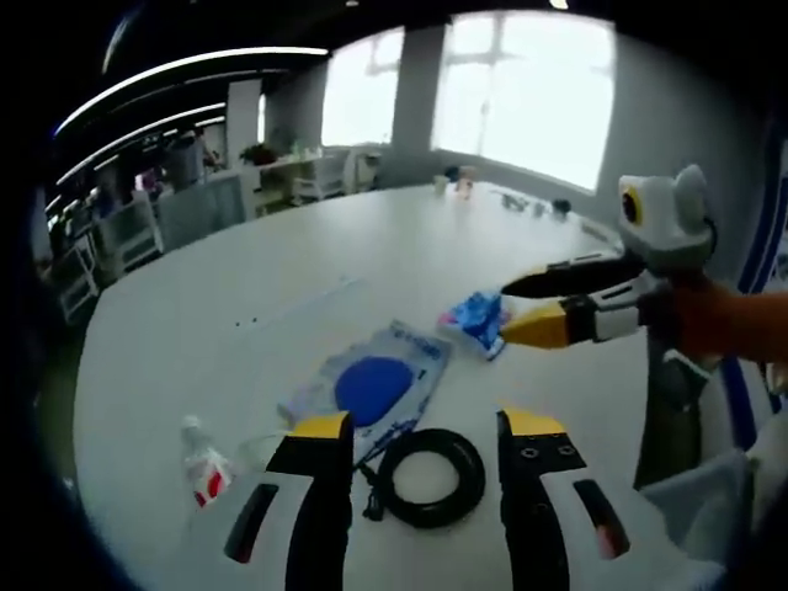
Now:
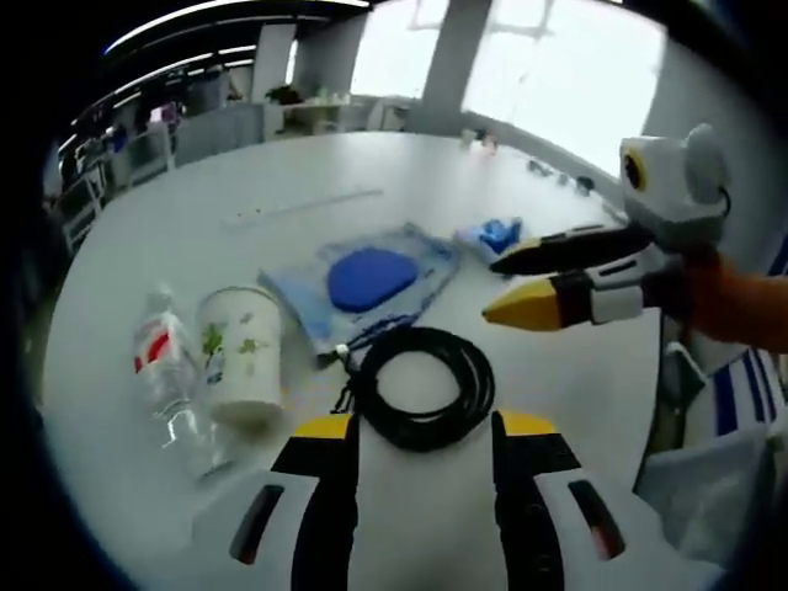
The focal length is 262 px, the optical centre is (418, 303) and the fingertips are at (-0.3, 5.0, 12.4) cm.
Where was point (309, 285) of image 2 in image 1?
[321, 406]
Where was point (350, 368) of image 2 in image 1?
[370, 478]
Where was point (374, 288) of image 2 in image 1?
[377, 399]
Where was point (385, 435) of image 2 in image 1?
[405, 521]
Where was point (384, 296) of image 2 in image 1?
[387, 405]
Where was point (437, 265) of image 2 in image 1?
[428, 366]
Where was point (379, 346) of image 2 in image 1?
[390, 454]
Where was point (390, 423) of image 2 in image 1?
[407, 514]
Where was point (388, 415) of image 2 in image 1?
[404, 507]
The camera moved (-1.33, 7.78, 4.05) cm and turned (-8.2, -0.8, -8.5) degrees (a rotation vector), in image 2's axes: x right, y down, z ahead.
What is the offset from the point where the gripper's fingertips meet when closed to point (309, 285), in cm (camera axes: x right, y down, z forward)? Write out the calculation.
Match in image 1: (321, 406)
Lens distortion: too large to triangulate
Depth by eye ≈ 23.9 cm
Right of the camera ≈ -10.6 cm
Down from the camera ≈ -1.8 cm
Offset = (right, down, depth) - fingertips = (-10.6, -1.8, 23.9) - (-0.3, 5.0, 12.4) = (-10.3, -6.8, 11.5) cm
Between the fingers? no
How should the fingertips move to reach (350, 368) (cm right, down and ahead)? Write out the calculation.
Match in image 1: (370, 478)
Lens distortion: too large to triangulate
Depth by eye ≈ 18.7 cm
Right of the camera ≈ -5.1 cm
Down from the camera ≈ 4.9 cm
Offset = (right, down, depth) - fingertips = (-5.1, 4.9, 18.7) - (-0.3, 5.0, 12.4) = (-4.8, -0.1, 6.3) cm
Between the fingers? no
